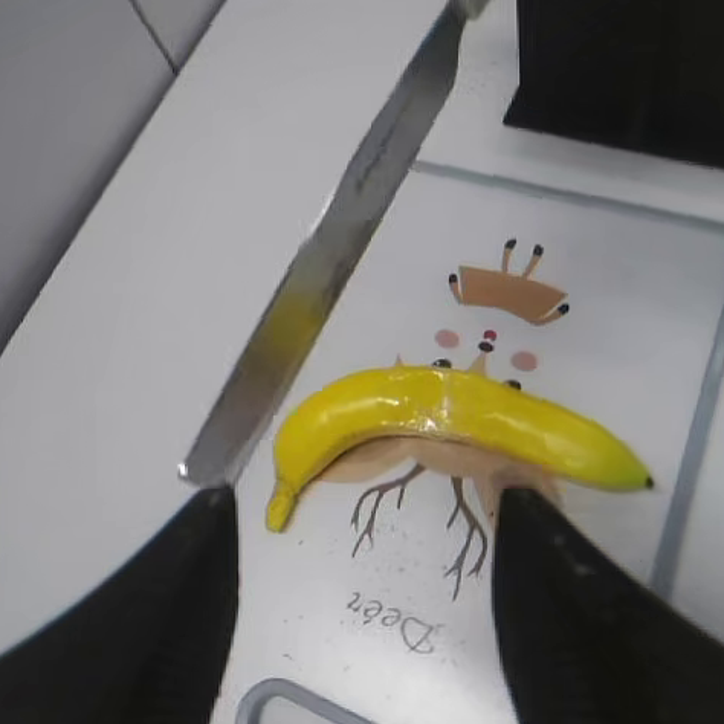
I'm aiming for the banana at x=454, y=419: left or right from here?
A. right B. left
A
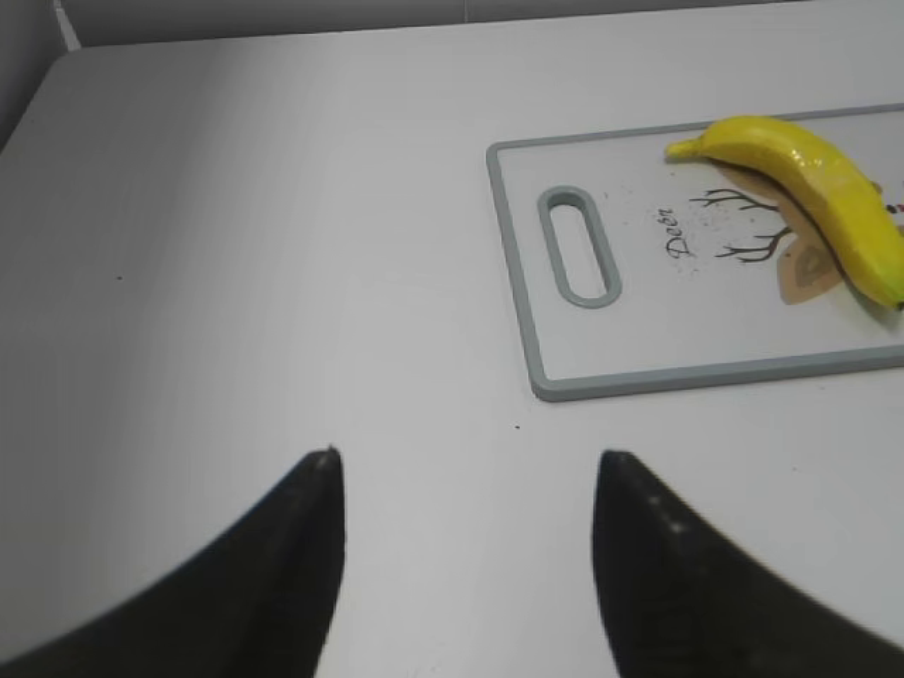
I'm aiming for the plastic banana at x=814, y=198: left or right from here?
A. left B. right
B
